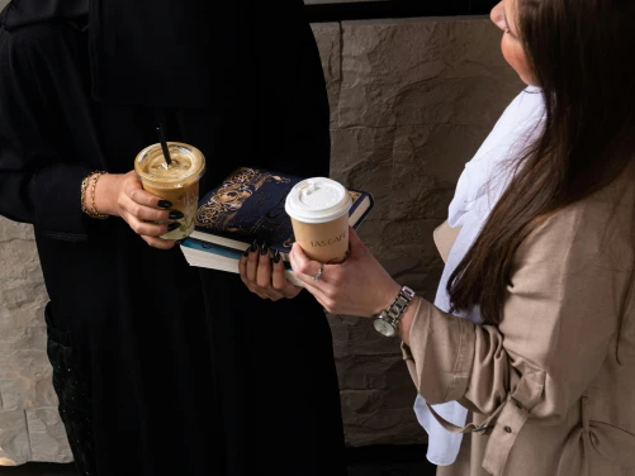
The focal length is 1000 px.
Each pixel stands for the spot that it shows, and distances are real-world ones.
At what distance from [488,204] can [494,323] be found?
0.20m

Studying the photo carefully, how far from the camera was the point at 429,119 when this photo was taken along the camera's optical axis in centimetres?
223

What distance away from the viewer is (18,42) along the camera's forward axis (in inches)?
62.8

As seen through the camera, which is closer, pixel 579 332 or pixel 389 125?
pixel 579 332

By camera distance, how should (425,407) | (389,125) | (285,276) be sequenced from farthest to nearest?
(389,125) > (425,407) > (285,276)

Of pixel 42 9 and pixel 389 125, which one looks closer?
pixel 42 9

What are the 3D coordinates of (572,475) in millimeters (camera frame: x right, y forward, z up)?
(373, 1497, -348)

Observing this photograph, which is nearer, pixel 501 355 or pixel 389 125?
pixel 501 355

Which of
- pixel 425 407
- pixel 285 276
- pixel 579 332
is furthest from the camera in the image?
pixel 425 407

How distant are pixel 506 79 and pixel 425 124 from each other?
0.20m

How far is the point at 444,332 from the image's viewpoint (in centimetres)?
140

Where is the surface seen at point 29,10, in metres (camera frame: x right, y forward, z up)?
(-0.47, 1.60, 0.37)

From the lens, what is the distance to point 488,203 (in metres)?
1.53

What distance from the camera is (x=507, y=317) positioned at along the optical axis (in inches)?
54.3

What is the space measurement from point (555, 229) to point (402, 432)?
1549 mm

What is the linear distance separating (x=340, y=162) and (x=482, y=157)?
690 millimetres

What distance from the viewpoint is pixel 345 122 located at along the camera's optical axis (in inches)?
87.1

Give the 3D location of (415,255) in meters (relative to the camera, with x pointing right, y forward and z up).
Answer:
(0.23, 2.42, -0.04)

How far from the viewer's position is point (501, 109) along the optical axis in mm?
2218

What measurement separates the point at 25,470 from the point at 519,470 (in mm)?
1680

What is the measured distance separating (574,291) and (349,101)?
1002mm

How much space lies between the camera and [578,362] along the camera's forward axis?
4.38ft

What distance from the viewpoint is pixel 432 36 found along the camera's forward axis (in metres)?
2.10
